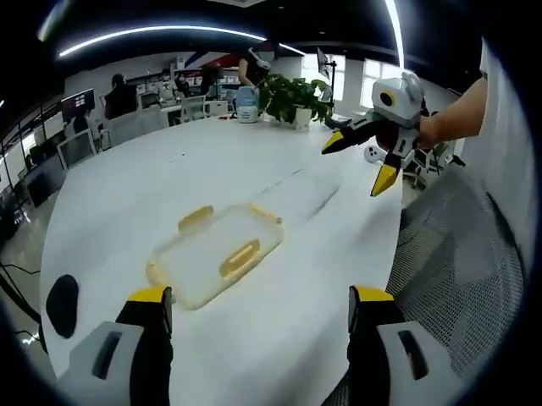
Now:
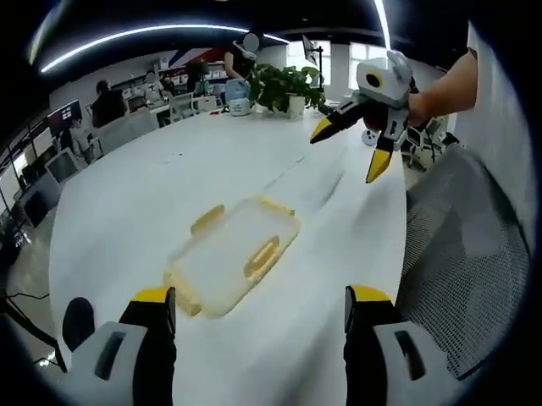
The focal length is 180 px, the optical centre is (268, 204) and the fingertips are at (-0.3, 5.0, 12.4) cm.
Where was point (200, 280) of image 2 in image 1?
[181, 274]
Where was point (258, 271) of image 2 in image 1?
[235, 272]
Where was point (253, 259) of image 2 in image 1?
[230, 259]
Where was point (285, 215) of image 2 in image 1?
[271, 222]
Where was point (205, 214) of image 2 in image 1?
[193, 212]
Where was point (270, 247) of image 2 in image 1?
[249, 250]
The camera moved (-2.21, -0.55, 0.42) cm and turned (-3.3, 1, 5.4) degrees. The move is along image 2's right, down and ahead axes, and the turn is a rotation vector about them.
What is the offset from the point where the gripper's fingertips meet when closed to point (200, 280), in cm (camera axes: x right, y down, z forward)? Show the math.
Same point in image 1: (181, 274)
Lens distortion: too large to triangulate
Estimated depth ≈ 19.3 cm
Right of the camera ≈ -8.1 cm
Down from the camera ≈ 9.1 cm
From the fingertips = (right, down, depth) − fingertips = (-8.1, 9.1, 19.3) − (-0.3, 5.0, 12.4) = (-7.8, 4.1, 6.9) cm
Between the fingers? no
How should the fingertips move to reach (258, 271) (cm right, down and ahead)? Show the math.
Same point in image 1: (235, 272)
Lens distortion: small
Without the rotation = (235, 272) rotated by (3.3, -1, -5.4) degrees = (238, 263)
Shift in x = 238 − 258 = -20 px
Pixels from centre = 238 − 268 = -30 px
Depth = (focal length × move right − pixels from centre × move ahead) ÷ shift = (180 × (-2.21) − (-30) × 0.42) ÷ (-20) = (-397.8 − (-12.6)) ÷ (-20) = -385.2 ÷ (-20) = 19.3 cm
Right of the camera ≈ -1.1 cm
Down from the camera ≈ 7.5 cm
From the fingertips = (right, down, depth) − fingertips = (-1.1, 7.5, 19.3) − (-0.3, 5.0, 12.4) = (-0.8, 2.5, 6.9) cm
Between the fingers? no
